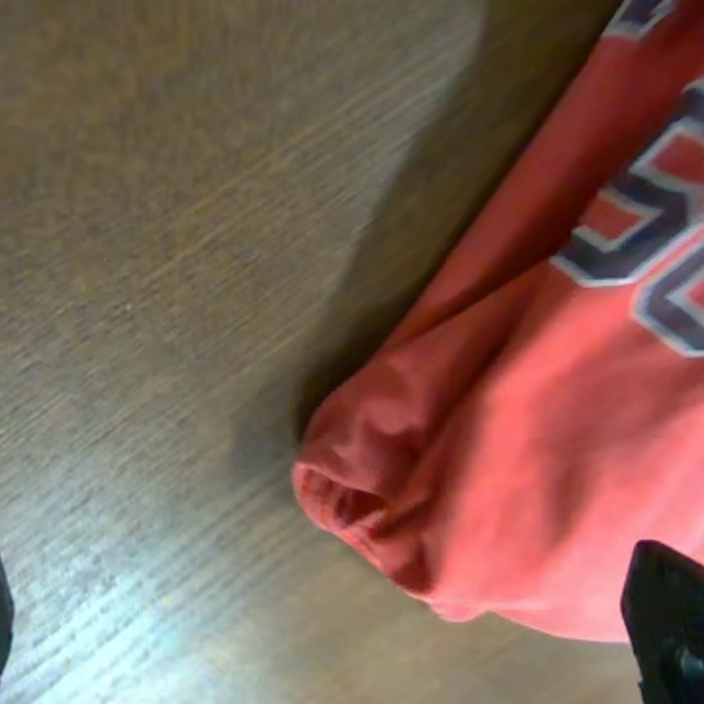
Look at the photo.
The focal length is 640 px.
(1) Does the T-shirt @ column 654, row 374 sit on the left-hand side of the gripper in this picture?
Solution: no
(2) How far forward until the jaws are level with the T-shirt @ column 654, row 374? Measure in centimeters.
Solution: 6.3 cm
